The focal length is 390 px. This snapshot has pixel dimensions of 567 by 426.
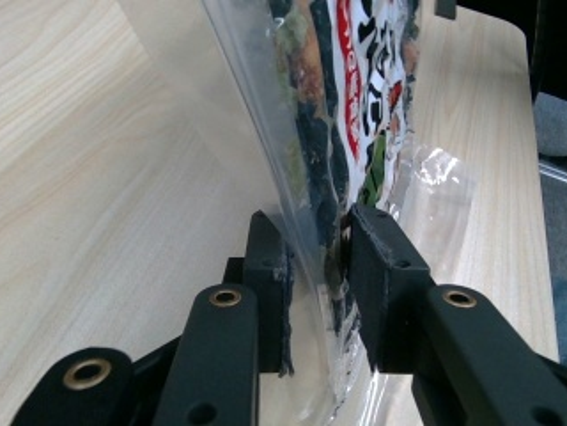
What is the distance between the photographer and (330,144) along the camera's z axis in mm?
91

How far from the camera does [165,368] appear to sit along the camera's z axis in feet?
0.218

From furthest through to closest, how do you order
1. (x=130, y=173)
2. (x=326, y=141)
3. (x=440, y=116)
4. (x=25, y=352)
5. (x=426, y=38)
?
(x=426, y=38) > (x=440, y=116) > (x=130, y=173) > (x=25, y=352) > (x=326, y=141)

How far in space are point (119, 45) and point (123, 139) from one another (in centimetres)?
9.5

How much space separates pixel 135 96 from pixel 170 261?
0.399 ft

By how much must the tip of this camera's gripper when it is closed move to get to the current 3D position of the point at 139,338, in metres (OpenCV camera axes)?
(-0.070, 0.044, 0.045)

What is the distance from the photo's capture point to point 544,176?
125.0cm

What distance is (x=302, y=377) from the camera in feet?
0.505

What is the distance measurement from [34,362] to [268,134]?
0.449 feet

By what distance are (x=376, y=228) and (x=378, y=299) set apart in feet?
0.066

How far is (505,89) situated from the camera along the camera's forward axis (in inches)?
12.35

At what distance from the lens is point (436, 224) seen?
218mm

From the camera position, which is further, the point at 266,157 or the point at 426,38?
the point at 426,38

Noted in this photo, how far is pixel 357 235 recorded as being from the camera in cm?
10.3

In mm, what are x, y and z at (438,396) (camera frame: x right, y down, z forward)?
(28, 33, 68)

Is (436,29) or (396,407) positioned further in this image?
(436,29)

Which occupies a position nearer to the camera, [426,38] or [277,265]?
[277,265]

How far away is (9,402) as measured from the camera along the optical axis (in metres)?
0.139

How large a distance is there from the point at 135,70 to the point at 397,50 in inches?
7.71

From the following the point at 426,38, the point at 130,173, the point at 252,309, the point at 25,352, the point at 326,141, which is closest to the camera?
the point at 252,309

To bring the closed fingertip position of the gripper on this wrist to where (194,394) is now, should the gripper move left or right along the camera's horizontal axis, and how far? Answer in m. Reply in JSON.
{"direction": "left", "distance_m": 0.022}

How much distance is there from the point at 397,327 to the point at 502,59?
35.4cm

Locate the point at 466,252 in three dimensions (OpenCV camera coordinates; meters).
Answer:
(0.100, 0.022, 0.209)

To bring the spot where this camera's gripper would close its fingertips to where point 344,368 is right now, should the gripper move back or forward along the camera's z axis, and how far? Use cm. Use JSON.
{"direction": "forward", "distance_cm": 4.3}

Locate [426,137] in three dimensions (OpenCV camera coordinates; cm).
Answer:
(9.8, -5.2, 26.2)

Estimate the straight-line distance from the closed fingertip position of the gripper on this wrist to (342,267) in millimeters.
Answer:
12

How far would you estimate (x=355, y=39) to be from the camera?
3.61 inches
